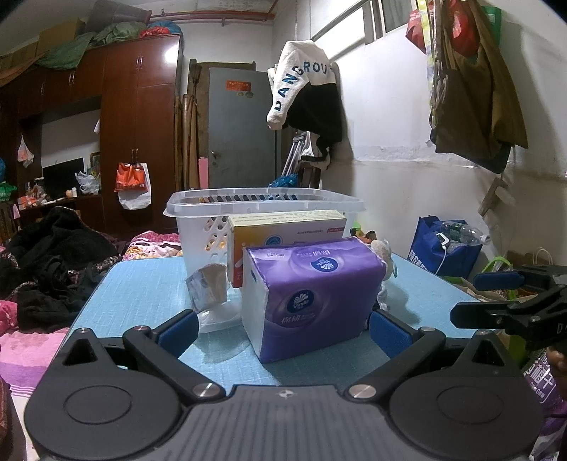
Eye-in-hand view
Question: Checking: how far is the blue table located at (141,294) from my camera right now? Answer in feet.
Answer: 1.1 ft.

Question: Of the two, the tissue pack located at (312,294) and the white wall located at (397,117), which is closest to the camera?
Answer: The closer one is the tissue pack.

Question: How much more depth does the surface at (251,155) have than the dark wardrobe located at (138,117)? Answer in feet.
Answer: I'd say 2.5 ft.

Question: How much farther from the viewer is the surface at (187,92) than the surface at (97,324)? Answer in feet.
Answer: The surface at (187,92) is farther by 7.0 ft.

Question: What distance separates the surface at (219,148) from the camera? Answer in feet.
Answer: I'd estimate 8.3 ft.

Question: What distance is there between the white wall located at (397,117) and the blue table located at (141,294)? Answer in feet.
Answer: Close to 3.8 ft.

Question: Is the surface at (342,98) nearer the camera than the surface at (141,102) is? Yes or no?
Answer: Yes

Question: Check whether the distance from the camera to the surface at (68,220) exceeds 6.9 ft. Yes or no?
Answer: No

